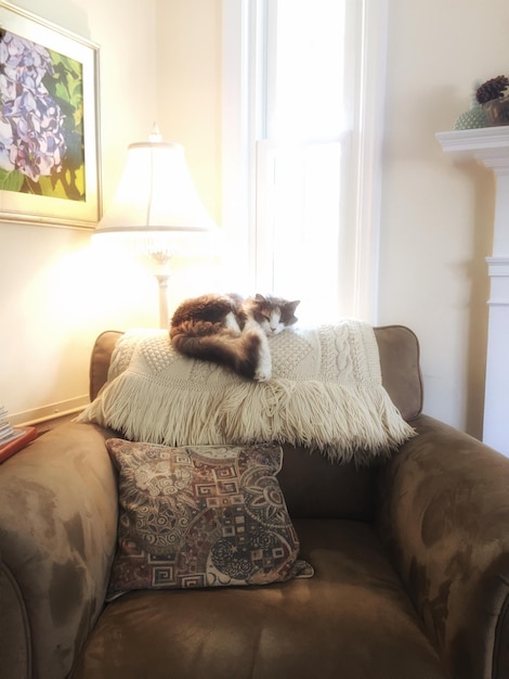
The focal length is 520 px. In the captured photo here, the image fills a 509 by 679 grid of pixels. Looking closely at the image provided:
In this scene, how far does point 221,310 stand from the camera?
1.59 metres

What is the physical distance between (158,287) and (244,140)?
2.15 feet

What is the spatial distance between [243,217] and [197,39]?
0.70 metres

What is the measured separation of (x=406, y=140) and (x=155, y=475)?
138 cm

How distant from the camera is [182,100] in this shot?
2074 millimetres

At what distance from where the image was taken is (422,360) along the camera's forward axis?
184cm

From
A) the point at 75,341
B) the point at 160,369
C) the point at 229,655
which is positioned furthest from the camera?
the point at 75,341

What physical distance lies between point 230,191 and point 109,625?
1516 millimetres

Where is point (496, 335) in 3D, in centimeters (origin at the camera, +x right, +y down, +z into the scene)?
(76, -1, 163)

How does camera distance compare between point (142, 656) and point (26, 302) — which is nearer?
point (142, 656)

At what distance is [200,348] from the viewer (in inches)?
58.7

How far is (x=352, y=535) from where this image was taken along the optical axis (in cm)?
136

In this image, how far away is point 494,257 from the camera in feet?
5.28

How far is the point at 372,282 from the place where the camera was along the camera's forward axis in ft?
6.11

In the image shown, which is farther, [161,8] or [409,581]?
[161,8]

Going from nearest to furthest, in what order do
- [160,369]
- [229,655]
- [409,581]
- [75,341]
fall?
[229,655], [409,581], [160,369], [75,341]

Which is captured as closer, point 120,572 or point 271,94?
point 120,572

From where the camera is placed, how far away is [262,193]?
2.05m

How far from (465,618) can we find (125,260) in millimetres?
1634

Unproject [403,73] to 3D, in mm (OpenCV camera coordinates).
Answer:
(506, -903, 1777)

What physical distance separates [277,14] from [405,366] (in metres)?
1.43

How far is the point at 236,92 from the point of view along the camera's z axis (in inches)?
77.3

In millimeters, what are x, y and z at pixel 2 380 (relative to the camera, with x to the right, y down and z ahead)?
(-747, 120, 1552)
